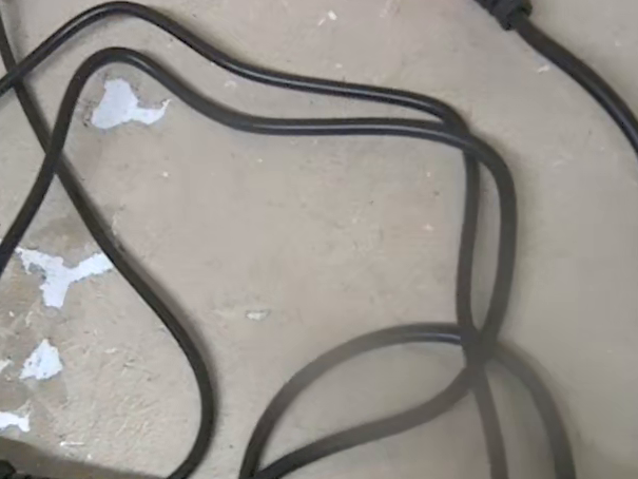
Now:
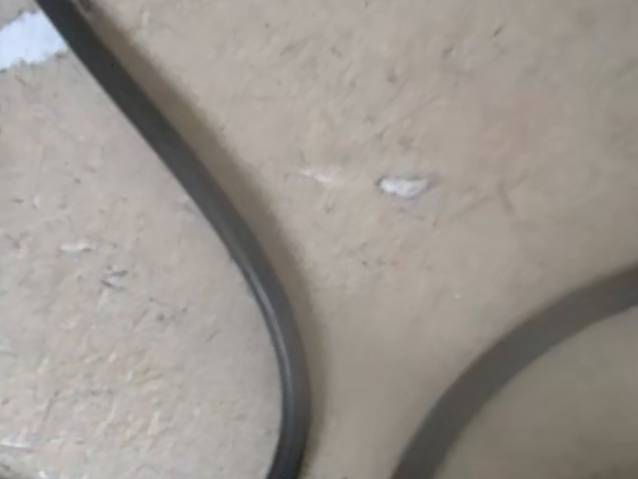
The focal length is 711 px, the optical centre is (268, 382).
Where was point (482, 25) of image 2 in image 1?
[288, 249]
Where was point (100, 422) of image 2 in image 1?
[118, 429]
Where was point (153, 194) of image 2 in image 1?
[147, 325]
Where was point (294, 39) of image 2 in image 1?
[210, 258]
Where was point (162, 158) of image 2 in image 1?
[151, 309]
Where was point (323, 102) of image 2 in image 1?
[222, 283]
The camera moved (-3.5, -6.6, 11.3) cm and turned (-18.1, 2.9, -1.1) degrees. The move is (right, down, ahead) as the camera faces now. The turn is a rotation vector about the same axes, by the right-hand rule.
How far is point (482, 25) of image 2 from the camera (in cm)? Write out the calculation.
Same point in image 1: (288, 249)
Lens distortion: small, but non-square pixels can throw off triangulation
Depth by eye ≈ 10.4 cm
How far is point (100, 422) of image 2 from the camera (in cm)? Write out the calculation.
Same point in image 1: (118, 429)
Lens distortion: small
Without the rotation = (118, 429) rotated by (18.1, -2.9, 1.1) degrees = (76, 196)
Parallax in y = 196 − 422 = -226 px
Pixels from centre = 196 − 382 = -186 px
Depth = (focal length × move down − pixels from centre × move ahead) / parallax = (711 × (-6.6) − (-186) × 11.3) / (-226) = (-4692.6 − (-2101.8)) / (-226) = -2590.8 / (-226) = 11.5 cm
